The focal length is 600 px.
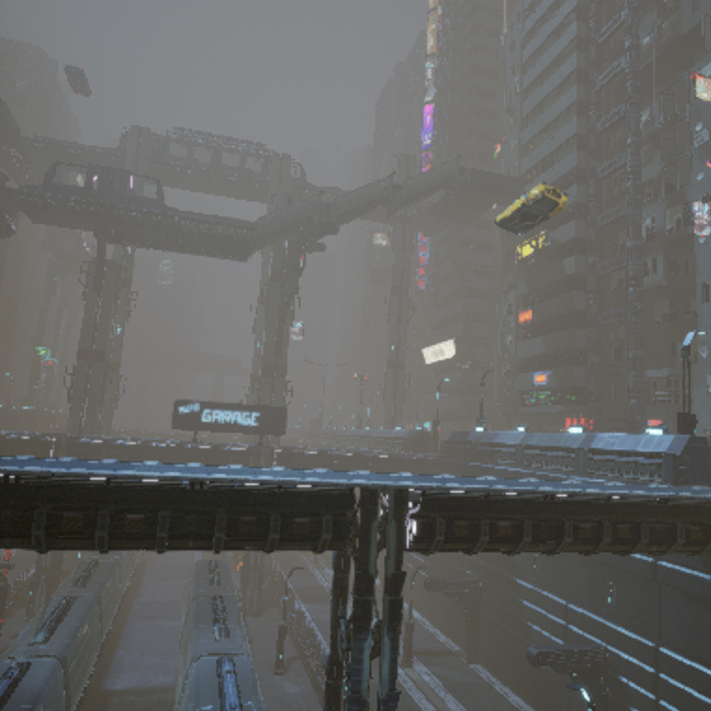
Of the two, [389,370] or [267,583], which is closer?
[267,583]

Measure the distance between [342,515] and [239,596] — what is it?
3238 centimetres

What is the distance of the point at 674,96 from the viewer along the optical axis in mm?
41736

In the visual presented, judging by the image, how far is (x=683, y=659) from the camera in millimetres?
21927

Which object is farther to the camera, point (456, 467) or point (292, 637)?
point (456, 467)

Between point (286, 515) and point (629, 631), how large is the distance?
57.5 feet

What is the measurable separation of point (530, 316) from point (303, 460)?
23750mm

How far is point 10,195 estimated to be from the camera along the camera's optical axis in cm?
4736

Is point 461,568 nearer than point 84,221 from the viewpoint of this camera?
Yes

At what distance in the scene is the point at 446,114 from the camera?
7757 centimetres

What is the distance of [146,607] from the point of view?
4881cm

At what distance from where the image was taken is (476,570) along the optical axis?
38150 mm

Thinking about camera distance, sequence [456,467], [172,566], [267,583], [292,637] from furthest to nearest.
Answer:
[172,566], [267,583], [456,467], [292,637]

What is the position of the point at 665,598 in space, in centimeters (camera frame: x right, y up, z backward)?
(1219, -944, -2322)

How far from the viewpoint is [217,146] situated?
69044mm

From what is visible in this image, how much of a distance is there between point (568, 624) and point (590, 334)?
76.3 feet

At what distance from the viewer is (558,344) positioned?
4814 cm

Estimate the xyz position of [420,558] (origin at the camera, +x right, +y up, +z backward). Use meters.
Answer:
(5.32, -15.95, -47.58)

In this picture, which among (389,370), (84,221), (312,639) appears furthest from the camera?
(389,370)

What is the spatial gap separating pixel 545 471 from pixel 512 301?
30.1 m

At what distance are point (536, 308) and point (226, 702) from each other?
41703 millimetres

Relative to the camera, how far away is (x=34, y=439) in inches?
1615

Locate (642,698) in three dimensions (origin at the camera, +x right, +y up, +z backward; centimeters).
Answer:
(1144, -1353, -2368)
